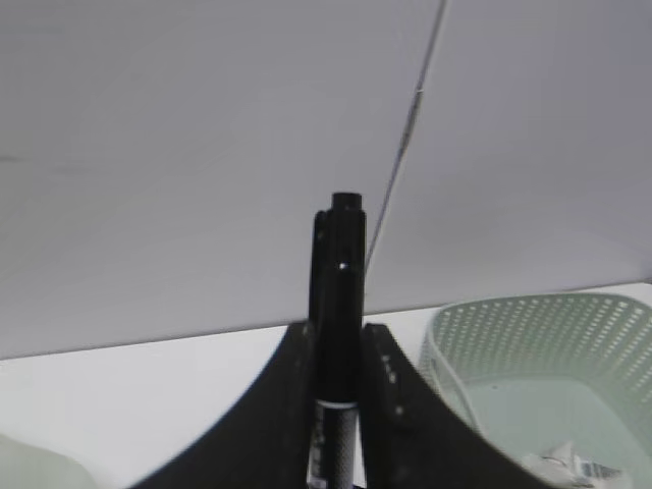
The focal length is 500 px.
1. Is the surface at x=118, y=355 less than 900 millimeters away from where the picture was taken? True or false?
true
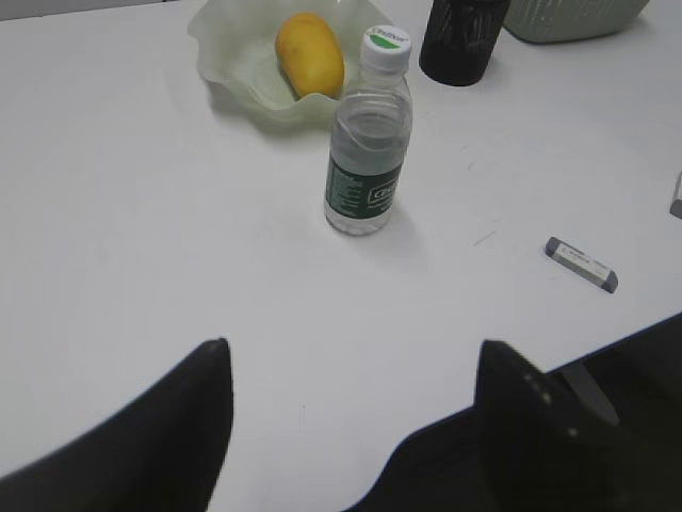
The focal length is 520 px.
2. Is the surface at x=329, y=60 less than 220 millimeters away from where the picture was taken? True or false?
false
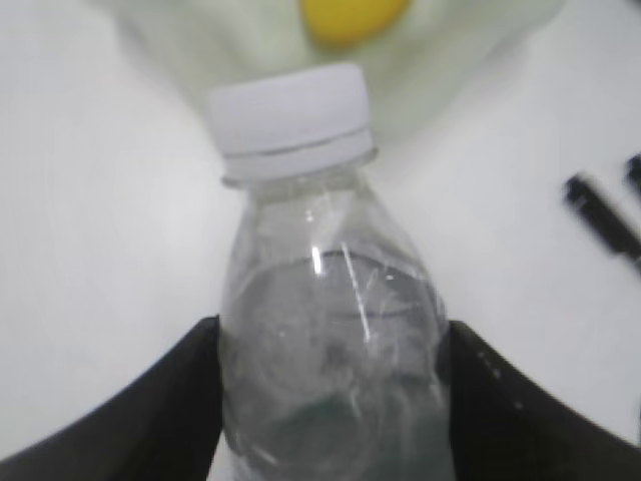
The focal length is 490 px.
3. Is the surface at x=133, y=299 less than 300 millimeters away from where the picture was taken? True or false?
true
